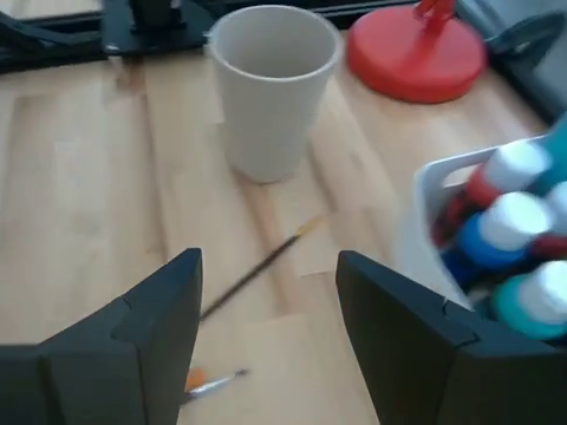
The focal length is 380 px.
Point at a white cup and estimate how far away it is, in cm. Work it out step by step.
Location: (269, 87)
Edges: (216, 72), (317, 109)
Size in the image = √((317 - 216)² + (109 - 72)²) = 108 px
True size ≈ 7.5 cm
Distance from the camera = focal length × true size / size in the image = 380 × 7.5 / 108 = 26.4 cm
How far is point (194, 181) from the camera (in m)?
0.344
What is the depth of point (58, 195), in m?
0.335
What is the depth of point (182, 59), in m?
0.440
